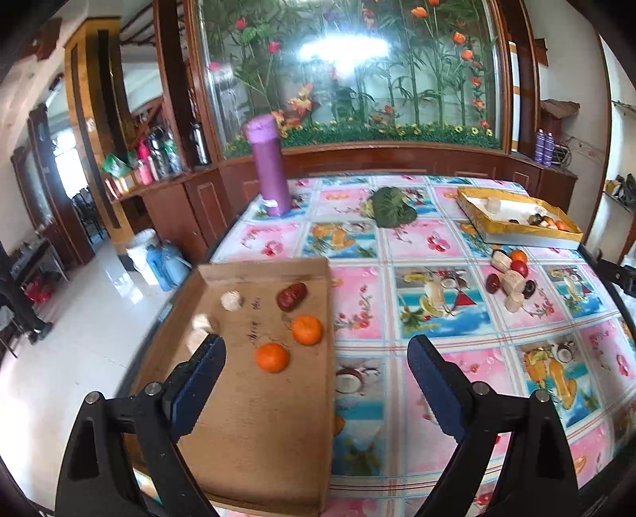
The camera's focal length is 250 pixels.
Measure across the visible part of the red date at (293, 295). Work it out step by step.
True span ≈ 4.4 cm
Edges: (278, 306), (306, 286)
Span in pixels = √((306 − 278)² + (306 − 286)²) = 34 px
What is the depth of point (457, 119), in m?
1.05
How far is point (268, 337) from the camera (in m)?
0.27
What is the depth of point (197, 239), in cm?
148.1
